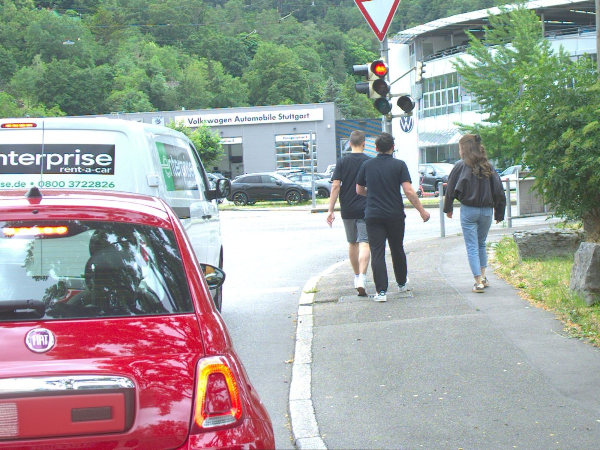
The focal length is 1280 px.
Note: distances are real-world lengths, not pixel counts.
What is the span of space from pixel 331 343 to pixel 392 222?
248 centimetres

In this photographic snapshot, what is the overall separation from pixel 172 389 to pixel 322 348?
6431 mm

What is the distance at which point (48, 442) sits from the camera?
4.10 meters

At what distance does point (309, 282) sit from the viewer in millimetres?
17257

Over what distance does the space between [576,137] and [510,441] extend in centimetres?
1167

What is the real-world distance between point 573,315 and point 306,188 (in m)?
49.3

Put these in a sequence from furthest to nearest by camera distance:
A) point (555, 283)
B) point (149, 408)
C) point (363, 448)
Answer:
point (555, 283), point (363, 448), point (149, 408)

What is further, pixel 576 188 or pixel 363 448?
pixel 576 188

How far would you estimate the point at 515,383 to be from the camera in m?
8.60

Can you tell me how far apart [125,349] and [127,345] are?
0.09 ft

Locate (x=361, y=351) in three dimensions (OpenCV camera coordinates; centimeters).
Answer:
(49, 100, 1022)

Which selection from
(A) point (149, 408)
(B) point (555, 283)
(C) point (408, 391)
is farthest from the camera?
(B) point (555, 283)

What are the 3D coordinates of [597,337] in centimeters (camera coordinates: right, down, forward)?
(230, 87, 995)

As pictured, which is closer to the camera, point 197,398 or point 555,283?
point 197,398

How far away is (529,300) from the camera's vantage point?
12791mm

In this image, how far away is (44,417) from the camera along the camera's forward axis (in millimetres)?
4030

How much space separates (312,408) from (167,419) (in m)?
3.99

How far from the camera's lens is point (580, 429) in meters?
7.19

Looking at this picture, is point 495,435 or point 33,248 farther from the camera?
point 495,435

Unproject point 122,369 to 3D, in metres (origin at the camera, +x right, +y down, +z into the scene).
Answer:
(-0.58, 0.47, 4.20)

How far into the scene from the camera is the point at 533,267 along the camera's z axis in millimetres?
15328

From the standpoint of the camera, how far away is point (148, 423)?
13.5 ft

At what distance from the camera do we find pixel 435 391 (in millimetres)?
8458
